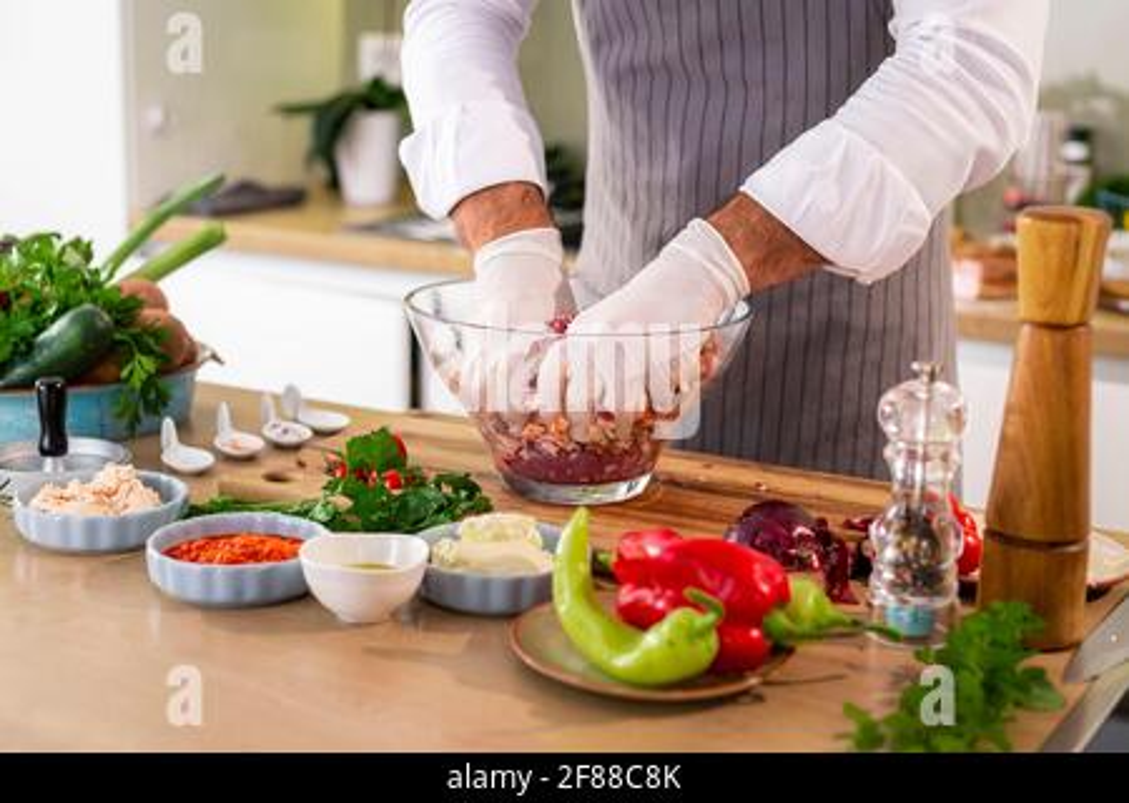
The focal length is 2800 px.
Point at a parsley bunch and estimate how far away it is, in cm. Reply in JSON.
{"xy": [375, 493], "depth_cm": 197.7}
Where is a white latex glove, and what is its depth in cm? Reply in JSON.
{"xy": [638, 309], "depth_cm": 209.2}
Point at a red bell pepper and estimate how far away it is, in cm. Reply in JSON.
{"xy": [711, 573], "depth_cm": 174.1}
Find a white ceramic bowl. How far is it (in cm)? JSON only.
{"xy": [229, 575], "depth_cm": 184.8}
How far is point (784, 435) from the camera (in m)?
2.439
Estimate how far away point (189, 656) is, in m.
1.784
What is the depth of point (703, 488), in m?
2.154
